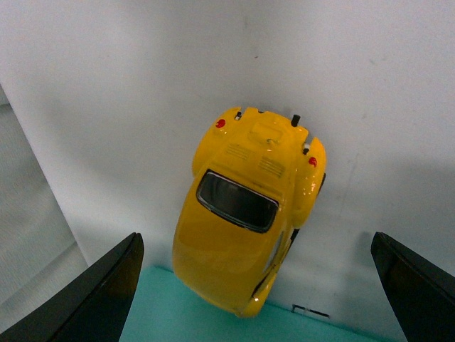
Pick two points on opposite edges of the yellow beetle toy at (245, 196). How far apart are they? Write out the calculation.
Real size: about 6.7 cm
Opposite edges: (197, 293), (284, 118)
Size in pixels = sqrt((284 - 197)^2 + (293 - 118)^2) = 195 px
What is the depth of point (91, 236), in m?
0.204
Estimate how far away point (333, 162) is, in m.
0.100
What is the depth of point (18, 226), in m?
0.175
